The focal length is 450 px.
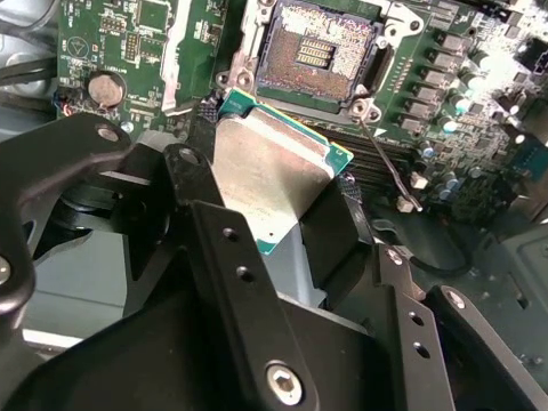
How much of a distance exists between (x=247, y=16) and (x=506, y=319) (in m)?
0.22

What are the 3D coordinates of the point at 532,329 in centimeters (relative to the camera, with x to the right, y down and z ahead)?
(13.4, 6.4, 24.7)

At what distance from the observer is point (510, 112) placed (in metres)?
0.28

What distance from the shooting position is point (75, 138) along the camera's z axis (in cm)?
9.7

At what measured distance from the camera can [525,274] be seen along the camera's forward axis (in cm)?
26.4

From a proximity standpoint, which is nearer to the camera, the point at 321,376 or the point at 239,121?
the point at 321,376

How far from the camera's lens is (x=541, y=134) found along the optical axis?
0.27m

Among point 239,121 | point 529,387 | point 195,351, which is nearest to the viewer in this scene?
point 195,351

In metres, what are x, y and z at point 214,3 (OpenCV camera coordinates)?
(-0.032, -0.108, 0.235)

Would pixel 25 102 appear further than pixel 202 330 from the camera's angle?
Yes

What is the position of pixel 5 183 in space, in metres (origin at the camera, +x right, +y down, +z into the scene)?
(-0.048, -0.004, 0.076)

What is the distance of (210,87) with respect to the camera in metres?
0.26

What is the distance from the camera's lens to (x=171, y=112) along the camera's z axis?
271 millimetres

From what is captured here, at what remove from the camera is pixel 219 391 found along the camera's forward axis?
0.220 feet

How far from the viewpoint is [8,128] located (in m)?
0.27

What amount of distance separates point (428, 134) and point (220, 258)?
0.24 metres

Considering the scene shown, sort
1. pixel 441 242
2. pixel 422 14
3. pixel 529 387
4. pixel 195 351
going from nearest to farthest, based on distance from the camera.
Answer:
pixel 195 351, pixel 529 387, pixel 422 14, pixel 441 242

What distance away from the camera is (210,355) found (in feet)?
0.23

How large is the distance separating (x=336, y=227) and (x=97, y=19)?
0.611 feet

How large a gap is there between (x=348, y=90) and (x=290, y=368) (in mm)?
222

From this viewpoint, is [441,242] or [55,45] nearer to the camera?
[55,45]

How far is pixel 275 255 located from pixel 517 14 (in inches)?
7.20

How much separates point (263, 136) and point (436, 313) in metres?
0.07
